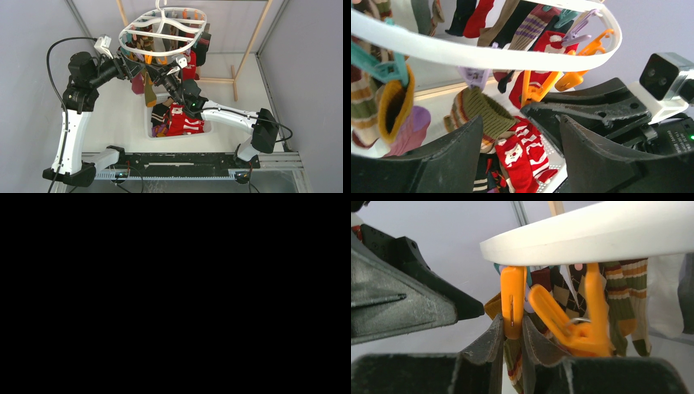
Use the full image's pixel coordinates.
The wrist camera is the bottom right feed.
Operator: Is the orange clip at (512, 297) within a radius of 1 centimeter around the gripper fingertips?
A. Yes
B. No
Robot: B
